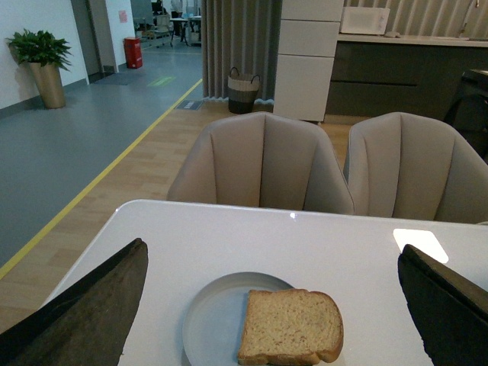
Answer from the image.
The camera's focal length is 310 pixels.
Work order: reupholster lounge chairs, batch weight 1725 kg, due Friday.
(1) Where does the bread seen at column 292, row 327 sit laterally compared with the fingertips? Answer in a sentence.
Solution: The left/right displacement of the bread seen at column 292, row 327 relative to the tool tip is 0.052 metres to the right.
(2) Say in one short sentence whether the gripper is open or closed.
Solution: The gripper is open.
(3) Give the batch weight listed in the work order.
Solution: 1725 kg
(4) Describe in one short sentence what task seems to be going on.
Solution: The gripper seems to be about to pick up the bread from the plate or to have just put it there.
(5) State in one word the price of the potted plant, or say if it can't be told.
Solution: Unknown
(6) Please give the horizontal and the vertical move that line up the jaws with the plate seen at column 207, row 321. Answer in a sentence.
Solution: Pointing the fingers straight at the plate seen at column 207, row 321 calls for a shift of 0.058 metres to the left and 0.291 metres down.
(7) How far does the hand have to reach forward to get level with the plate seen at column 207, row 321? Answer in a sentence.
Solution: Counting only the direction the gripper points, the plate seen at column 207, row 321 is ahead of the jaw tips by 0.186 metres.
